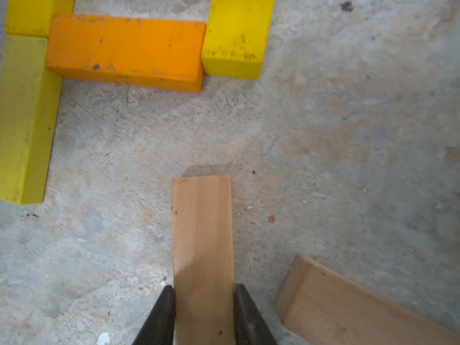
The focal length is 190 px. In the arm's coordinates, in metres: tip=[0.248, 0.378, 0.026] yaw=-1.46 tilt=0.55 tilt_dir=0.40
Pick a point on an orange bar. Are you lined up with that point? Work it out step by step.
Orange bar: at (125, 49)
Spot straight below the gripper: (202, 293)
Error right in the image ≈ -0.040 m
Error up in the image ≈ 0.116 m
Image right, in the arm's axes = (cos(yaw), sin(yaw)) = (cos(-1.46), sin(-1.46)) = (0.111, -0.994)
Image up, in the arm's axes = (-sin(yaw), cos(yaw)) = (0.994, 0.111)
Move = error right * image right + error up * image up = -0.040 * (0.111, -0.994) + 0.116 * (0.994, 0.111) = (0.111, 0.053) m
Goal = tip + move = (0.248, 0.378) + (0.111, 0.053) = (0.359, 0.431) m
Distance to move = sqrt(0.111^2 + 0.053^2) = 0.123 m
Lined up (within 0.02 m)? 0.123 >= 0.02, so no
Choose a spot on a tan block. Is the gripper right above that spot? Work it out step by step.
Tan block: at (202, 232)
Spot straight below the gripper: (202, 293)
Error right in the image ≈ 0.001 m
Error up in the image ≈ 0.029 m
Image right, in the arm's axes = (cos(yaw), sin(yaw)) = (cos(-1.46), sin(-1.46)) = (0.111, -0.994)
Image up, in the arm's axes = (-sin(yaw), cos(yaw)) = (0.994, 0.111)
Move = error right * image right + error up * image up = 0.001 * (0.111, -0.994) + 0.029 * (0.994, 0.111) = (0.029, 0.002) m
Goal = tip + move = (0.248, 0.378) + (0.029, 0.002) = (0.277, 0.380) m
Distance to move = sqrt(0.029^2 + 0.002^2) = 0.029 m
Lined up (within 0.02 m)? 0.029 >= 0.02, so no
